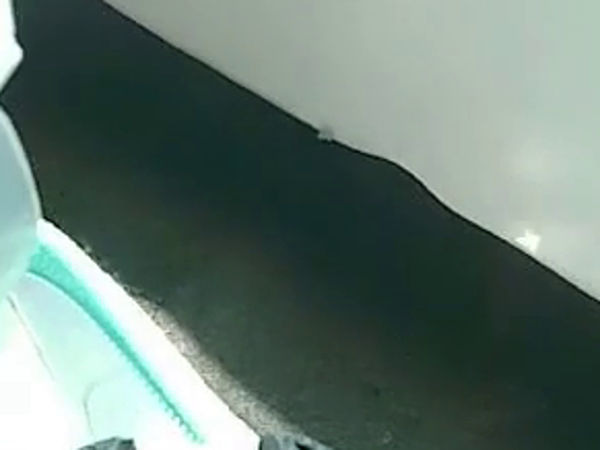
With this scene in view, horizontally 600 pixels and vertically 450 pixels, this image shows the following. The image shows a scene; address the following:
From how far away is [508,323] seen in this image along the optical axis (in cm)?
39.2

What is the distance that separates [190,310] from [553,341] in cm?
15.1

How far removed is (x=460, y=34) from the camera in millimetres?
463

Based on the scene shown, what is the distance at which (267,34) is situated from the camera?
21.28 inches

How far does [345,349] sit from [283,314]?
0.029 m

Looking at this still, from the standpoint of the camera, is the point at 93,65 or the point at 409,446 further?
the point at 93,65

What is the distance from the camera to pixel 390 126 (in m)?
0.503

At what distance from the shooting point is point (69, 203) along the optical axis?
0.400 metres

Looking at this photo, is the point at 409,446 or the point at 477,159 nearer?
the point at 409,446

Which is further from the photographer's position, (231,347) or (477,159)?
(477,159)

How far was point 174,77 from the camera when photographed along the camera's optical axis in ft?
1.570

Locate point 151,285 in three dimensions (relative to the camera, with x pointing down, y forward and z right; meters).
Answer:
(0.024, 0.373, -0.060)

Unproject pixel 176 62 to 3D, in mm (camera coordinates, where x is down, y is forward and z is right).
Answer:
(-83, 488, -64)

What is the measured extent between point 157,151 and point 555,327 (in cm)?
19.4

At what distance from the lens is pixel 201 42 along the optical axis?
1.813ft

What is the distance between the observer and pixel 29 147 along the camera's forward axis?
42.3cm

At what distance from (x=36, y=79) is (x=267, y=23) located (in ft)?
0.470
